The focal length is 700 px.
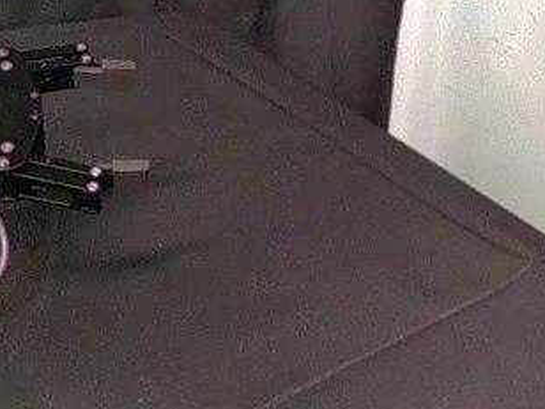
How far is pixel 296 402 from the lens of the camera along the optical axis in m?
0.36

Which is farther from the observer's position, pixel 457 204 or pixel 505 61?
pixel 505 61

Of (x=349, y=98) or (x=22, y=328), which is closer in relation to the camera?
(x=22, y=328)

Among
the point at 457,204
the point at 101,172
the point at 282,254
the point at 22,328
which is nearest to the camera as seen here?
the point at 101,172

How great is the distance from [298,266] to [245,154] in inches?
6.08

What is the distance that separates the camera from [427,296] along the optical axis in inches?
16.89

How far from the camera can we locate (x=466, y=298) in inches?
16.79

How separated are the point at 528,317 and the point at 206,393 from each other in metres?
0.20

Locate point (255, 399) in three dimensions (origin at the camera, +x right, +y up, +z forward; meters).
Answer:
(-0.009, -0.101, 0.359)

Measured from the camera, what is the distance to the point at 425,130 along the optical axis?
0.99 metres

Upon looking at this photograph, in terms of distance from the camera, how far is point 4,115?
383 millimetres

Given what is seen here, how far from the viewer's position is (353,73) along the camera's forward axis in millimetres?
917

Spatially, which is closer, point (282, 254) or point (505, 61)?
point (282, 254)

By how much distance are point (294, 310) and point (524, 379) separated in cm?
14.1

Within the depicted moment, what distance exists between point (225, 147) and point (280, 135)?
0.05 meters

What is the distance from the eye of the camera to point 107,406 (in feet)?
1.17

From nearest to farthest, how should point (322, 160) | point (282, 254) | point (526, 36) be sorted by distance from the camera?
point (282, 254)
point (322, 160)
point (526, 36)

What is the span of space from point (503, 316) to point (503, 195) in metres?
0.50

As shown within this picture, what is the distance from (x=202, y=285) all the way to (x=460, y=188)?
22.6cm

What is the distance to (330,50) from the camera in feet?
3.07

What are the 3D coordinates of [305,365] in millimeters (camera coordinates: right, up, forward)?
(18, -88, 379)

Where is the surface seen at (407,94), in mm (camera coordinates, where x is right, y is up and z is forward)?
(196, 158, 1008)

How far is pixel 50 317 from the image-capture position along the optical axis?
415mm
